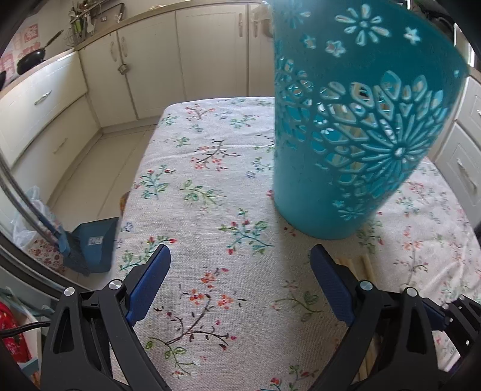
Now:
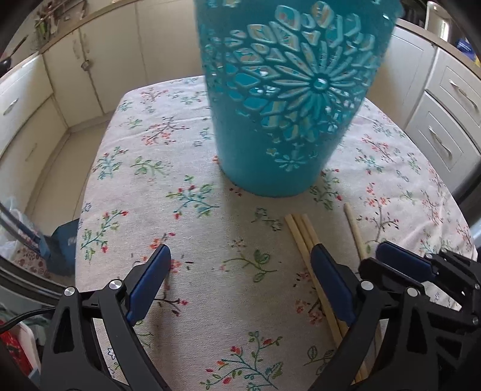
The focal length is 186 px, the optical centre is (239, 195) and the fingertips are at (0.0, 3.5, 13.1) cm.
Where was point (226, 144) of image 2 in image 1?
[292, 187]
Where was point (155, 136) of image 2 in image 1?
[205, 160]
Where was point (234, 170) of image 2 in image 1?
[292, 211]
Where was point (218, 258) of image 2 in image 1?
[270, 297]
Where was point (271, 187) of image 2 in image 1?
[325, 231]
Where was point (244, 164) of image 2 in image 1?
[305, 209]
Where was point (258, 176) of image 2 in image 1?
[316, 220]
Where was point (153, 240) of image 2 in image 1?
[205, 273]
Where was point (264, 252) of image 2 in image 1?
[313, 294]
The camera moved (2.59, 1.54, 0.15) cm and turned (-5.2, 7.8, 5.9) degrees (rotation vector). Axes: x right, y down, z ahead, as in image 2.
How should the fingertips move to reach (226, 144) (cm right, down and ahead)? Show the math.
Match in image 1: (292, 187)
Lens distortion: small
Without the rotation = (292, 187) rotated by (5.2, -7.8, -5.9) degrees = (264, 166)
Parallax in x = 264 − 226 = 38 px
Pixels from centre = 264 − 239 = 25 px
Depth = (focal length × move right − pixels from centre × move ahead) ÷ parallax = (186 × 2.59 − 25 × 0.15) ÷ 38 = (481.74 − 3.75) ÷ 38 = 477.99 ÷ 38 = 12.6 cm
Right of the camera = (x − centre x) × depth ÷ focal length = (226 − 239) × 12.6 ÷ 186 = -0.9 cm
Down from the camera = (y − centre y) × depth ÷ focal length = (144 − 195) × 12.6 ÷ 186 = -3.5 cm
From the fingertips = (right, down, depth) − fingertips = (-0.9, -3.5, 12.6) − (0.0, 3.5, 13.1) = (-0.9, -7.0, -0.5) cm
If I closed now, would that point be between the fingertips? no
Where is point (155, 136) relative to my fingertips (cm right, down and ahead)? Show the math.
Match in image 1: (205, 160)
Lens distortion: too large to triangulate
Depth ≈ 18.4 cm
Right of the camera ≈ -9.3 cm
Down from the camera ≈ -6.6 cm
From the fingertips = (right, down, depth) − fingertips = (-9.3, -6.6, 18.4) − (0.0, 3.5, 13.1) = (-9.3, -10.1, 5.3) cm
If I closed now, would that point be between the fingertips? no
